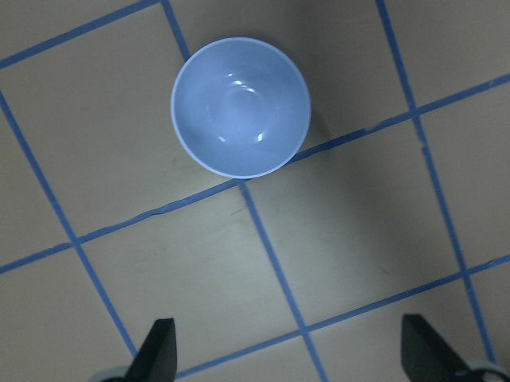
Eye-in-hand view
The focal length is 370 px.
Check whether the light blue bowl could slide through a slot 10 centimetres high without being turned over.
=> yes
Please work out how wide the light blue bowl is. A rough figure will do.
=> roughly 15 centimetres
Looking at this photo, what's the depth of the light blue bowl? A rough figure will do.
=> roughly 47 centimetres
